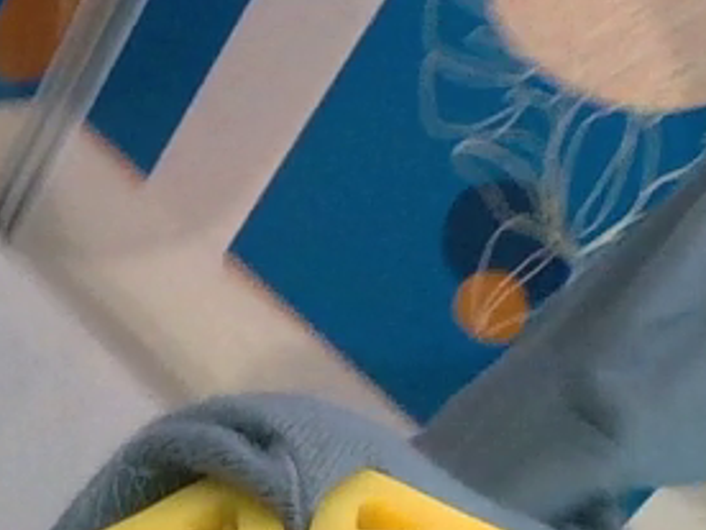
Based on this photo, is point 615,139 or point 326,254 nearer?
point 615,139

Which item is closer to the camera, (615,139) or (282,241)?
(615,139)

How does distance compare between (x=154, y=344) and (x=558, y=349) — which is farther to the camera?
(x=154, y=344)

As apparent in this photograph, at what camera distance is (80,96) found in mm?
984

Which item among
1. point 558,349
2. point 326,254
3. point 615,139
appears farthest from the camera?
point 326,254

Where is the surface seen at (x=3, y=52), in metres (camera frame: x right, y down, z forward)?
(-0.319, -0.193, 0.886)

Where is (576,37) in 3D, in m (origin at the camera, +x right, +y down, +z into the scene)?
(0.175, -0.179, 0.788)

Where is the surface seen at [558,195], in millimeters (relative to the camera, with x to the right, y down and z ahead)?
(164, -57, 818)

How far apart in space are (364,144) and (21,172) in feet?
1.239

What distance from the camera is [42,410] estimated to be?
33.17 inches

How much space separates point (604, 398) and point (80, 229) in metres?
0.741

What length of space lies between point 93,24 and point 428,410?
18.89 inches

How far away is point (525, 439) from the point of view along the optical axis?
0.406m

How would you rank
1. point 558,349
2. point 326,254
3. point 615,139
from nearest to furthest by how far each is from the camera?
point 558,349 → point 615,139 → point 326,254

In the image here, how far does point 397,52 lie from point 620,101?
18.9cm

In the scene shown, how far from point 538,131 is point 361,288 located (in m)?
0.212

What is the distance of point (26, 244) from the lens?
104.2 cm

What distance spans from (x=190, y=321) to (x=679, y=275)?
634mm

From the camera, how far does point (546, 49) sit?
2.622ft

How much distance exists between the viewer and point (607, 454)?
0.383m

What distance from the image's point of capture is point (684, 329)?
1.383ft

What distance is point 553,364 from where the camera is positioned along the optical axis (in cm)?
42.3

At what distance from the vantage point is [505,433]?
41.4 cm
